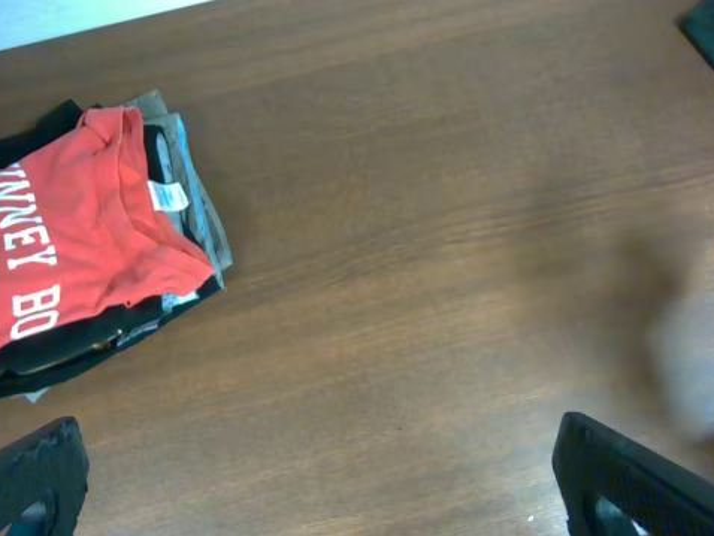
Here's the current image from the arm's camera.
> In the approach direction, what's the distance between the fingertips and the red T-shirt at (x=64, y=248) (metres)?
0.354 metres.
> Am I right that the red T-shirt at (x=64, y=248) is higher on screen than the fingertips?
Yes.
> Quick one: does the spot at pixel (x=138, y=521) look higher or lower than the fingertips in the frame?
In the frame, the spot at pixel (x=138, y=521) appears lower than the fingertips.
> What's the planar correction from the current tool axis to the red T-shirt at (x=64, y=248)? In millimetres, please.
Shift 250 millimetres to the left and 114 millimetres down.
